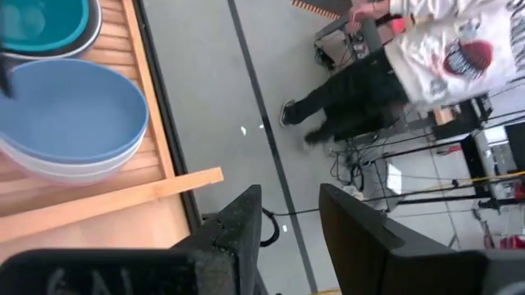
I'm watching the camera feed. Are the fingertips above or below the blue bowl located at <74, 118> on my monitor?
Below.
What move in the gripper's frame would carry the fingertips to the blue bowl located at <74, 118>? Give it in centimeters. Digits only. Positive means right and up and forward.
-24.9, -2.3, 22.6
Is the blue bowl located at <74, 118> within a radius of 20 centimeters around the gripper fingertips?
No.
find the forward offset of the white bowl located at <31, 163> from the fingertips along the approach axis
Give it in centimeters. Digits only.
14.9
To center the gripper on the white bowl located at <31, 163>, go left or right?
left
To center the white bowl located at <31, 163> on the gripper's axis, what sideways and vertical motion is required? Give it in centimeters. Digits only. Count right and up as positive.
-24.8, -5.2
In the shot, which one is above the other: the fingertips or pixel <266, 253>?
The fingertips.
